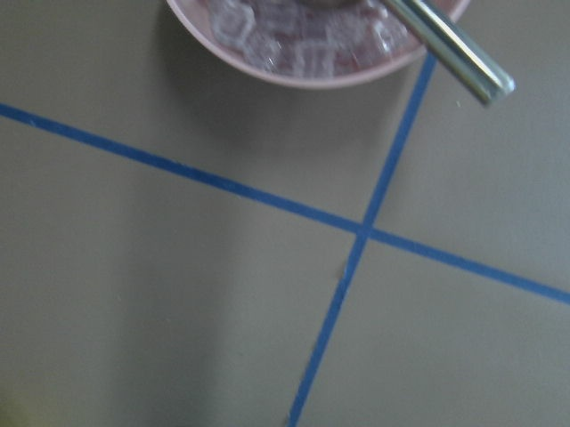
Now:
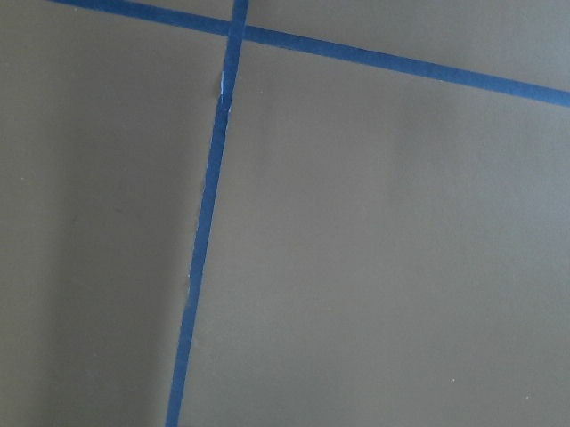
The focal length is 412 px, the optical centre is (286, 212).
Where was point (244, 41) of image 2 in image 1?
[369, 239]
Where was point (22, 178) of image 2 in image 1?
[169, 318]
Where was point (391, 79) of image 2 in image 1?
[481, 285]
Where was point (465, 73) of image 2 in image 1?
[541, 289]
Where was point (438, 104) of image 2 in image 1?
[516, 310]
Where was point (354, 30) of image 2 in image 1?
[459, 244]
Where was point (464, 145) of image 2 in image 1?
[532, 344]
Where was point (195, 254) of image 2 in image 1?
[297, 399]
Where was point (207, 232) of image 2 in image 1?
[310, 382]
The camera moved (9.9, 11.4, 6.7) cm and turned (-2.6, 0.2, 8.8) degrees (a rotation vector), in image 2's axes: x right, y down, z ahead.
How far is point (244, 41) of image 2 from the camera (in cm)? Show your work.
Same point in image 1: (369, 239)
Lens distortion: small
Corrected for the turn = (369, 239) rotated by (2.6, -0.2, -8.8) degrees = (369, 207)
Parallax in y = 207 − 41 = 166 px
Pixels from centre = 207 − 212 = -5 px
Depth = (focal length × move down − pixels from centre × move ahead) ÷ parallax = (412 × 11.4 − (-5) × 6.7) ÷ 166 = (4696.8 − (-33.5)) ÷ 166 = 4730.3 ÷ 166 = 28.5 cm
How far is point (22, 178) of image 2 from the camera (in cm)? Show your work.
Same point in image 1: (169, 318)
Lens distortion: small
Corrected for the turn = (169, 318) rotated by (2.6, -0.2, -8.8) degrees = (185, 315)
Parallax in x = 185 − 22 = 163 px
Pixels from centre = 185 − 286 = -101 px
Depth = (focal length × move right − pixels from centre × move ahead) ÷ parallax = (412 × 9.9 − (-101) × 6.7) ÷ 163 = (4078.8 − (-676.7)) ÷ 163 = 4755.5 ÷ 163 = 29.2 cm
